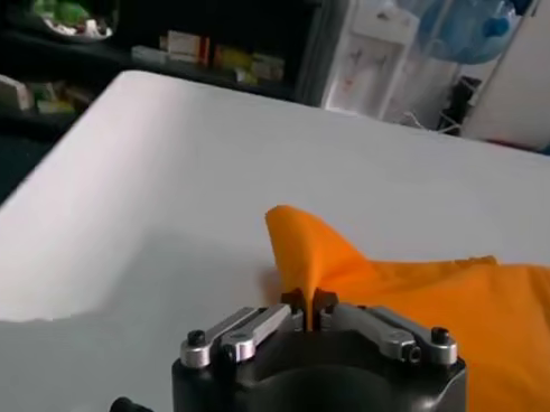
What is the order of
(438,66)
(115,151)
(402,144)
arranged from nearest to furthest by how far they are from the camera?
1. (115,151)
2. (402,144)
3. (438,66)

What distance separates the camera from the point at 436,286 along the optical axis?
0.296 metres

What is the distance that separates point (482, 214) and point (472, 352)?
0.781 ft

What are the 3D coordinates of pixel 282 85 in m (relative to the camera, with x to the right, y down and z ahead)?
(0.039, -0.565, 1.734)

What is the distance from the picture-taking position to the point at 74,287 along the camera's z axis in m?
0.254

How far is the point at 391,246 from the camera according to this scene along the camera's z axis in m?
0.363

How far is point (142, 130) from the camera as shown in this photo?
438 millimetres

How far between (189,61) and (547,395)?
173.9 cm

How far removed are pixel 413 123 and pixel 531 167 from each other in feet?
4.987

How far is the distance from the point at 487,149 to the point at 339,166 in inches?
13.47

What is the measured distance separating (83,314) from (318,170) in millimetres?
298

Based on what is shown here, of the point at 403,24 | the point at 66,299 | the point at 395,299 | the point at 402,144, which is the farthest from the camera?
the point at 403,24

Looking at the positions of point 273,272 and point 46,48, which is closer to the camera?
point 273,272

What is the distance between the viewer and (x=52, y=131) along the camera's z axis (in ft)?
5.755

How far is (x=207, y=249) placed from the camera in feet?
1.011

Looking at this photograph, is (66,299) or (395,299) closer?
(66,299)

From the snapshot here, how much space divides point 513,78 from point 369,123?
6.019ft

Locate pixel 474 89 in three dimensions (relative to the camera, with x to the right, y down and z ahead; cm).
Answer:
(98.3, -57.5, 176.8)

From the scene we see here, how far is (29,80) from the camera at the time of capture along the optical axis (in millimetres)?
1730

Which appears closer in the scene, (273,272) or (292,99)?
(273,272)

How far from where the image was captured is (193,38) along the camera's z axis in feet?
5.436

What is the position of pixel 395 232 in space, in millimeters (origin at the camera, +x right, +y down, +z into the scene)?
(128, 28, 384)

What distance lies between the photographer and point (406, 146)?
1.867 feet
